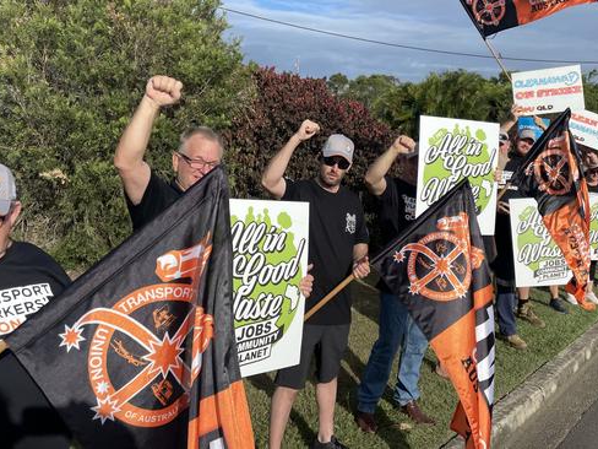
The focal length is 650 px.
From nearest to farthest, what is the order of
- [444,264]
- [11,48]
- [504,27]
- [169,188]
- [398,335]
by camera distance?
[169,188] → [444,264] → [398,335] → [11,48] → [504,27]

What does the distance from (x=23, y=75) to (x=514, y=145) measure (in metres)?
4.79

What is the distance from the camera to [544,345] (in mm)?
6548

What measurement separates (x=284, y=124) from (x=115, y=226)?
2.19 metres

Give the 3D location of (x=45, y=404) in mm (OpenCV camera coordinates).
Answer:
(-1000, 711, 2643)

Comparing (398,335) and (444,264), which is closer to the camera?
(444,264)

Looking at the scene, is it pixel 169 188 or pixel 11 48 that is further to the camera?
pixel 11 48

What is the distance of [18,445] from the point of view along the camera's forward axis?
8.43ft

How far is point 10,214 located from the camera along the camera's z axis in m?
2.55

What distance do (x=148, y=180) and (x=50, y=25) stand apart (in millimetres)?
3526

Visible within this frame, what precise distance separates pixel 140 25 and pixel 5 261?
164 inches

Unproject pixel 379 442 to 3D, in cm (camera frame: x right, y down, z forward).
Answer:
(53, 145, 431)

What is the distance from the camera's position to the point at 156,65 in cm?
628

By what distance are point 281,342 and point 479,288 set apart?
1.20 metres

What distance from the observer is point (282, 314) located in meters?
3.67

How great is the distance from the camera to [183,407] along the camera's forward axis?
2452 mm

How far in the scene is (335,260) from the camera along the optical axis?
3935mm

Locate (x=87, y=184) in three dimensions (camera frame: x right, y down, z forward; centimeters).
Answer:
(-194, -37, 612)

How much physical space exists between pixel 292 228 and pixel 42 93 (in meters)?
3.28

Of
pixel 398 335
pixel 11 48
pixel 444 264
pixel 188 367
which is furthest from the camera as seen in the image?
pixel 11 48

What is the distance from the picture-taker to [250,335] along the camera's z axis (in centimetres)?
356

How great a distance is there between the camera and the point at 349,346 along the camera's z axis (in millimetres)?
6275
